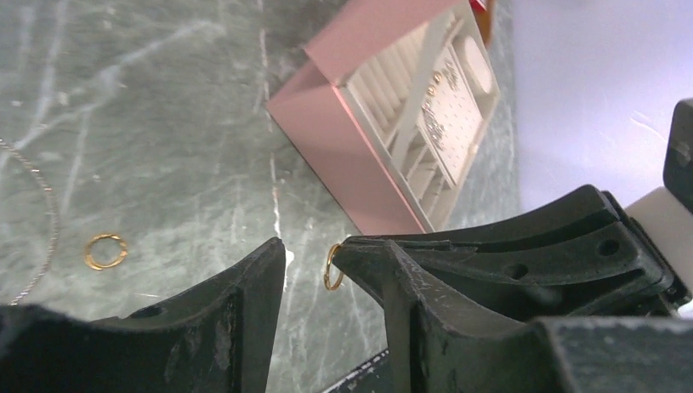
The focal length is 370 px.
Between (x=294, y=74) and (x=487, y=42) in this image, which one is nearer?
(x=294, y=74)

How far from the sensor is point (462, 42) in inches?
14.76

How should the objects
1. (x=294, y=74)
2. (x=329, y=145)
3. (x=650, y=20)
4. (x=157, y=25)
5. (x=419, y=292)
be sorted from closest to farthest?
(x=419, y=292) < (x=157, y=25) < (x=329, y=145) < (x=294, y=74) < (x=650, y=20)

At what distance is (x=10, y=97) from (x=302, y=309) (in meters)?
0.240

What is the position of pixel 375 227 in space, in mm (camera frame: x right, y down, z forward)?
(28, 30, 355)

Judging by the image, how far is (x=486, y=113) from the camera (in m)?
0.419

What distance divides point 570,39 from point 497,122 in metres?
0.241

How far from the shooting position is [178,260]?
9.59 inches

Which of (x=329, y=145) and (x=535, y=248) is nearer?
(x=535, y=248)

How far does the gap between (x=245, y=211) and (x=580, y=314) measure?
223 mm

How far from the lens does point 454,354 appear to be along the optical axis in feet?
0.170

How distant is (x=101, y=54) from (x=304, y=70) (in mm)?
141

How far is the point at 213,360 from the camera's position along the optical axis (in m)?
0.072

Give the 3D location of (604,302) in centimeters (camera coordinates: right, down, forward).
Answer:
(9.5, 3.9, 13.3)

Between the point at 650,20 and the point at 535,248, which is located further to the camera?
the point at 650,20

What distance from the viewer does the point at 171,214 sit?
241 mm

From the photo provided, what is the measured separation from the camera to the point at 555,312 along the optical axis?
144 mm

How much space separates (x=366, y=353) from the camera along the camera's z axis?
0.383m

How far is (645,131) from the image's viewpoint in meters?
0.644

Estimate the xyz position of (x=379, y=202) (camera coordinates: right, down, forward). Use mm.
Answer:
(29, 5, 316)

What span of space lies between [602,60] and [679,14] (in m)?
0.115

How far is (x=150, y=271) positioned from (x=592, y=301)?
0.775 feet

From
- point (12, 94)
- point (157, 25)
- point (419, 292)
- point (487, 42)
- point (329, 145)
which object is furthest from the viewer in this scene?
point (487, 42)
